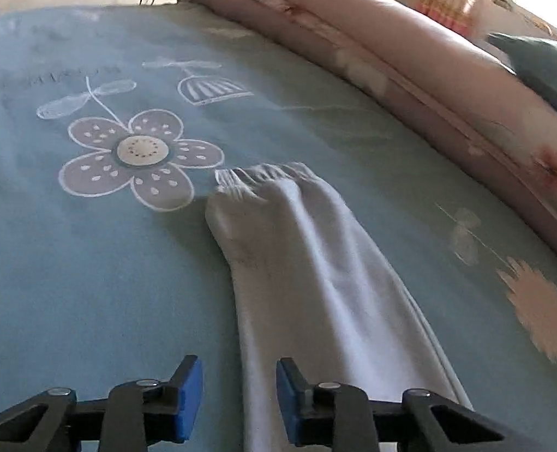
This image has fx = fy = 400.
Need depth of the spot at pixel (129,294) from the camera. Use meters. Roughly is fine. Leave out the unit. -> 0.25
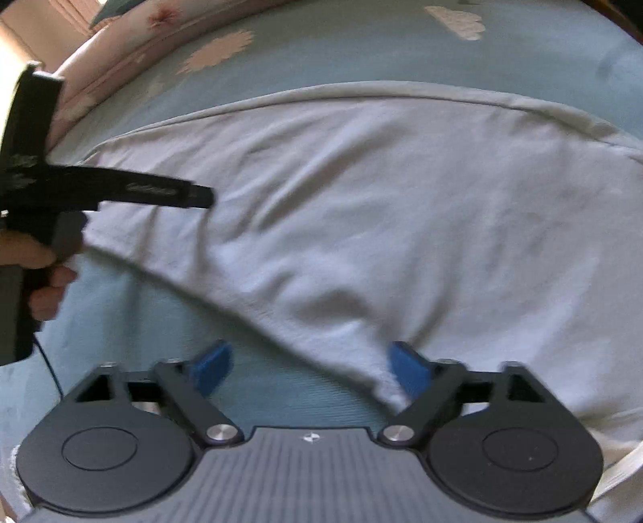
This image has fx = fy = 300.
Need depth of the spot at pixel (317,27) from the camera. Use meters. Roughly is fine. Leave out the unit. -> 0.33
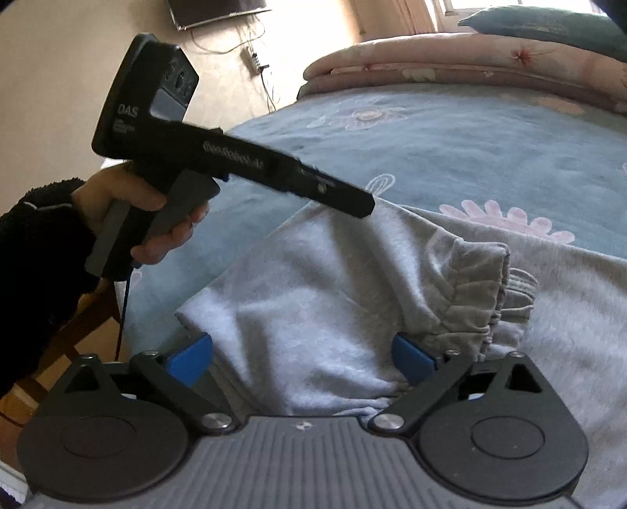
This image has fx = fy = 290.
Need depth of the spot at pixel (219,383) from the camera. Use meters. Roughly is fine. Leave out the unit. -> 0.17
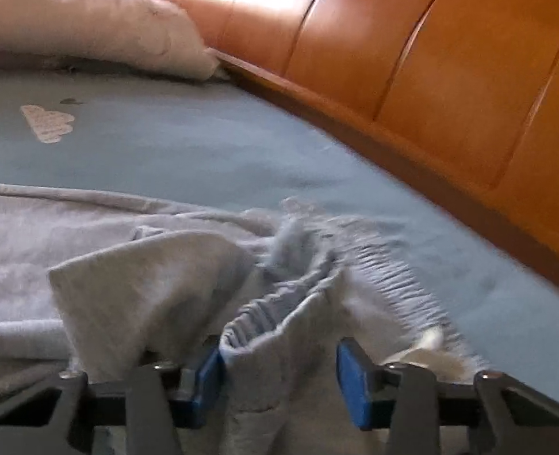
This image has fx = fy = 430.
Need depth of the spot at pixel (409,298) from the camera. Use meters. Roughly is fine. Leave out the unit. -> 0.32
